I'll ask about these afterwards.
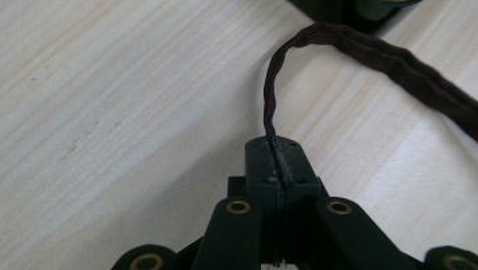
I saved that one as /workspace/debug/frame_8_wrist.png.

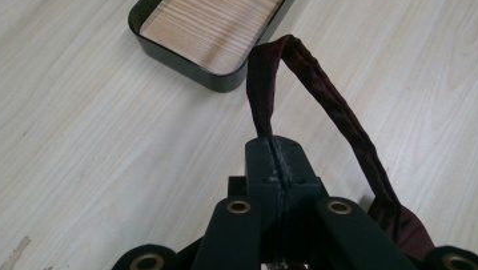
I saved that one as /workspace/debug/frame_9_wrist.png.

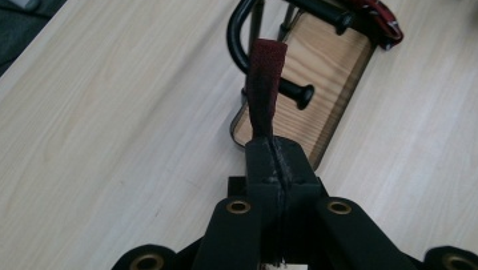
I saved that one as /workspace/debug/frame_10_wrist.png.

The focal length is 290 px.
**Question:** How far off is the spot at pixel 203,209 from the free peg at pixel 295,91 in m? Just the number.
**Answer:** 0.22

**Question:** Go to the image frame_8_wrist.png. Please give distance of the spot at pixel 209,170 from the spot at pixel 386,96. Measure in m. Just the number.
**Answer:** 0.08

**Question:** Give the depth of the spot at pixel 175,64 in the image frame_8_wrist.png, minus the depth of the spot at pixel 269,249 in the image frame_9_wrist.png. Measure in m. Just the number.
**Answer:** 0.04

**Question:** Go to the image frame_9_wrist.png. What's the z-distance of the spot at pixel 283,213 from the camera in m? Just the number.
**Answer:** 0.08

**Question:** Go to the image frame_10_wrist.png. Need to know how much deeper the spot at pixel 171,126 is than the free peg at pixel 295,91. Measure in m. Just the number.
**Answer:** 0.21

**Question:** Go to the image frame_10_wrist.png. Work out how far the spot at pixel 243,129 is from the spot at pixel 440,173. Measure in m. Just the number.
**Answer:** 0.22

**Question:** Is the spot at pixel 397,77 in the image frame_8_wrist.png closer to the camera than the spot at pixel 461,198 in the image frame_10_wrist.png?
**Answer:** Yes

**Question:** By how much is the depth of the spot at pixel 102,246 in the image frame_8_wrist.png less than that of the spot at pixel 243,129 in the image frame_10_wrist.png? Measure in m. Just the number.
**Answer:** 0.21

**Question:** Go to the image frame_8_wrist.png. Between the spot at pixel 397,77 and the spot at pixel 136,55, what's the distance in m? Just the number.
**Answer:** 0.11

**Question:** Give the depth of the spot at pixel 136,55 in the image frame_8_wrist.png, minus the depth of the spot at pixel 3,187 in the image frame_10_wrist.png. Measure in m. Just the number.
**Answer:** -0.20

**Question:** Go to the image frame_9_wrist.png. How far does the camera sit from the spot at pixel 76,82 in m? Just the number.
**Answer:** 0.24

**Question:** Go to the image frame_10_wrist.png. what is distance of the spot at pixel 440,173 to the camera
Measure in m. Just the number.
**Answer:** 0.31

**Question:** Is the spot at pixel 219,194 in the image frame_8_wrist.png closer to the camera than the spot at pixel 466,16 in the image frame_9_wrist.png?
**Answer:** Yes

